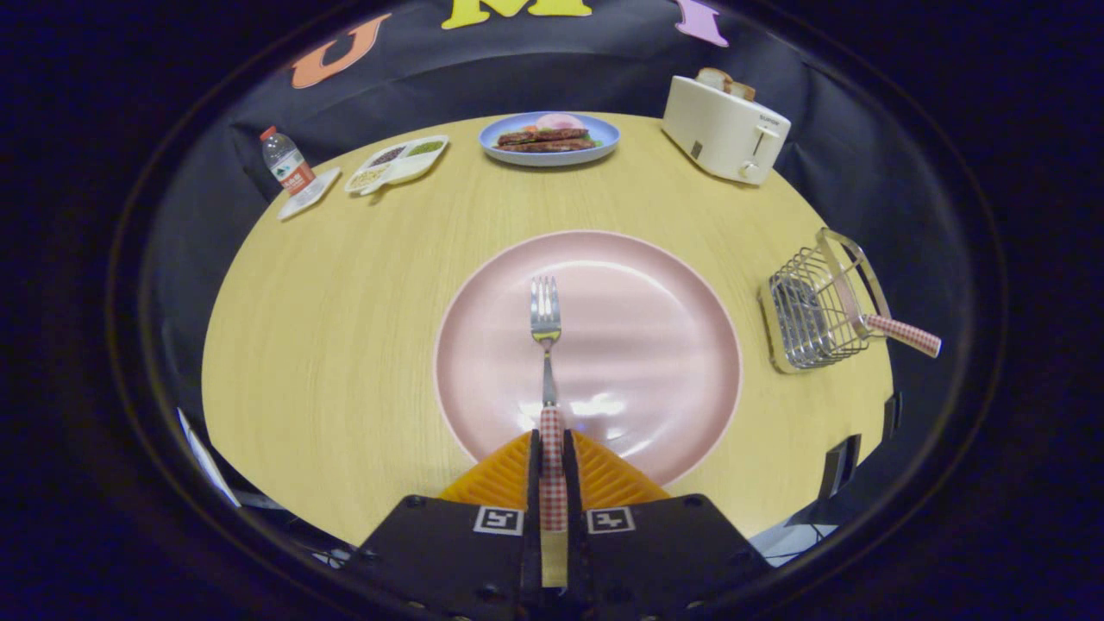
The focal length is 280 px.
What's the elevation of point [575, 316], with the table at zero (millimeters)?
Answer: 0 millimeters
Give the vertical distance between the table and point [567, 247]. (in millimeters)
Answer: 17 millimeters
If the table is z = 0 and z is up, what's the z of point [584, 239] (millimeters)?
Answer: 21 millimeters
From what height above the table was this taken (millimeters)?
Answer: 179 millimeters
